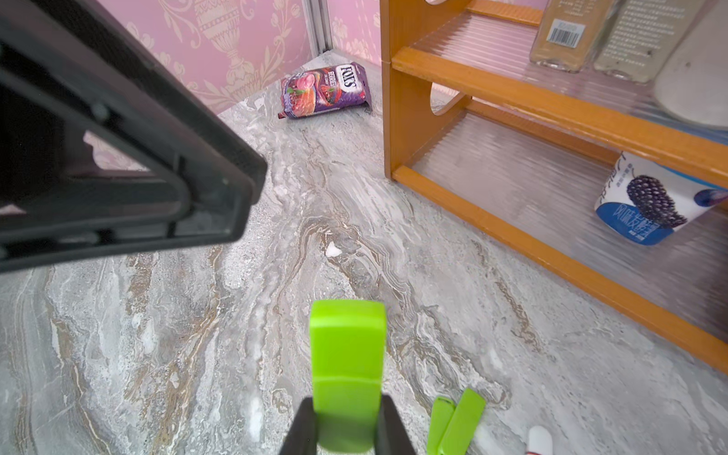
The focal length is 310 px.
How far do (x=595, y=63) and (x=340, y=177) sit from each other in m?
0.286

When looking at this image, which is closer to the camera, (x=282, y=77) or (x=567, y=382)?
(x=567, y=382)

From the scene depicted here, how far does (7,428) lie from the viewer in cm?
26.7

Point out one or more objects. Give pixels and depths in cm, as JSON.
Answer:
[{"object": "usb drive", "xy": [348, 346], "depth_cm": 7.2}]

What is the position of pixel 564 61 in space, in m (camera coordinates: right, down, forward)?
(0.156, -0.121, 0.258)

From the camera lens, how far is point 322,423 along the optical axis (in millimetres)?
84

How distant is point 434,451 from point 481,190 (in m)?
0.273

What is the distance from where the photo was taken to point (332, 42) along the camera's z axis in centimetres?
71.5

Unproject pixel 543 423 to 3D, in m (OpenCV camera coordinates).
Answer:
(0.145, 0.150, 0.254)

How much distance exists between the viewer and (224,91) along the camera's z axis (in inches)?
24.43

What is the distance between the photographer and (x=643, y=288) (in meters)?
0.305

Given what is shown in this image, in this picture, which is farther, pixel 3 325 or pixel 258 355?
pixel 3 325

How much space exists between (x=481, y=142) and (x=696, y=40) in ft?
0.785

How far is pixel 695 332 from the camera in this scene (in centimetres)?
26.7

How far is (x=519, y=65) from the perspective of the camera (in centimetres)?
28.1

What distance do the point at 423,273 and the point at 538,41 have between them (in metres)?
0.215

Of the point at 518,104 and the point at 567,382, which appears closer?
the point at 518,104

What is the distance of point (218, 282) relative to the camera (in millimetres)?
350
